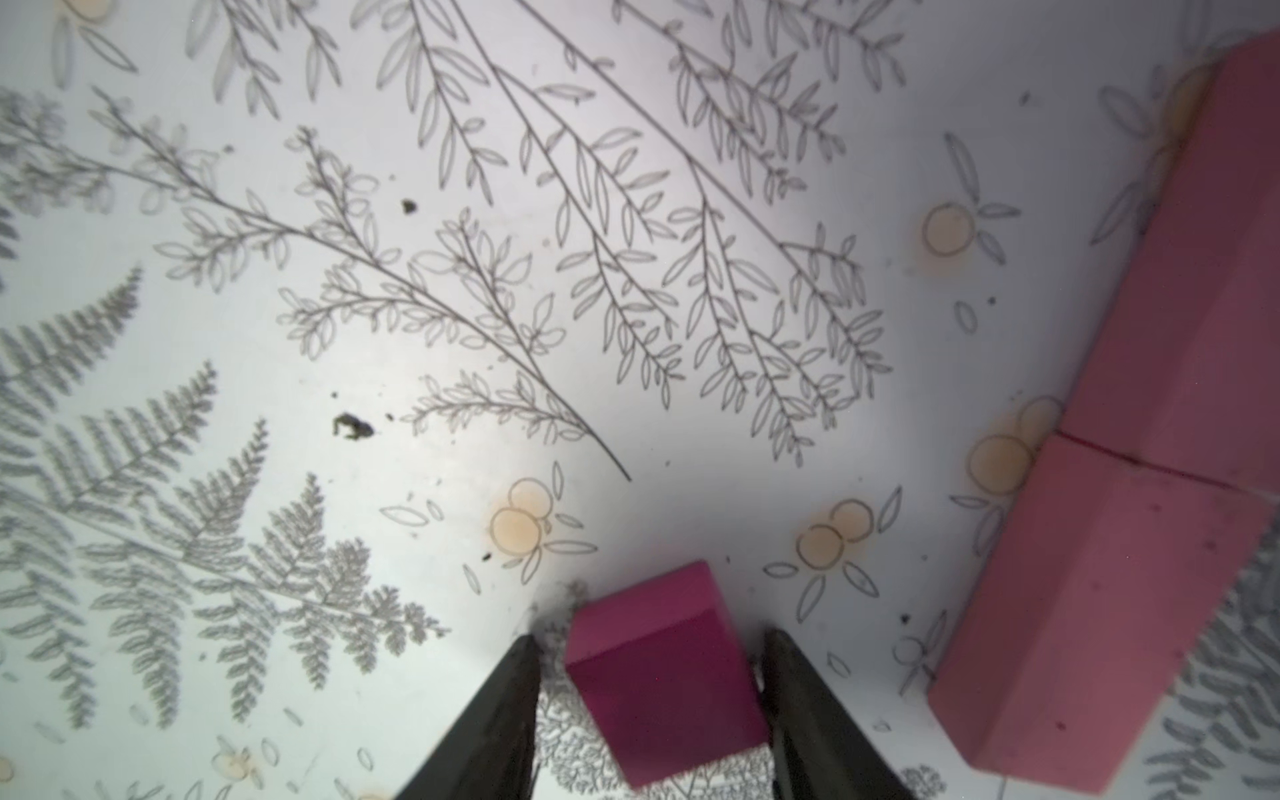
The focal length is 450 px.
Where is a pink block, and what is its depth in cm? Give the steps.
Position in the image: (655, 662)
Opposite edges: (587, 707), (740, 648)
Size in the image = √((740 - 587)² + (707 - 648)²) = 164 px
Actual size ≈ 3.0 cm
Depth = focal length × actual size / size in the image = 450 × 3.0 / 164 = 8.2 cm
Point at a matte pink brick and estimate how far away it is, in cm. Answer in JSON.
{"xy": [1175, 401], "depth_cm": 7.1}
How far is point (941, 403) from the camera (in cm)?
8.4
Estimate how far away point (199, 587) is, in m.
0.09
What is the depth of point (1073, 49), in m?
0.07
